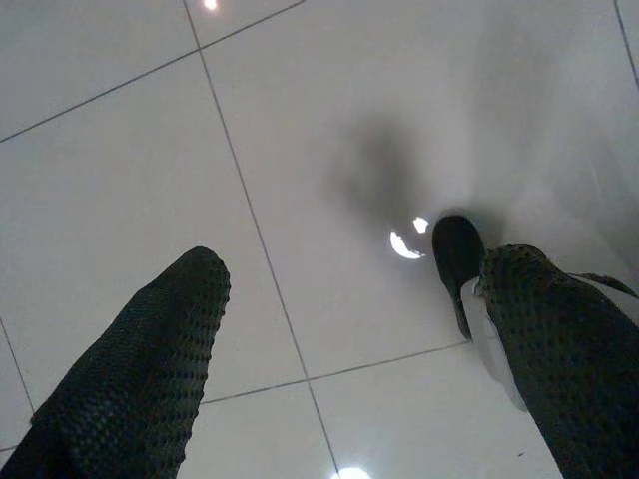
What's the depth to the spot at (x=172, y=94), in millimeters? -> Roughly 654 millimeters.
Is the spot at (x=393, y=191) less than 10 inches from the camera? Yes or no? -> No.
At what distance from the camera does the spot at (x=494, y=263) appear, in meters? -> Roughly 0.090 meters.
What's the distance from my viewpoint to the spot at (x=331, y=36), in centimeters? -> Roughly 59.6 centimeters.
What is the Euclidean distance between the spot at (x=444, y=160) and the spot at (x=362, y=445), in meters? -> Roughly 0.470 meters.
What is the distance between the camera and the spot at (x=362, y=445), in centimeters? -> Roughly 66.3 centimeters.
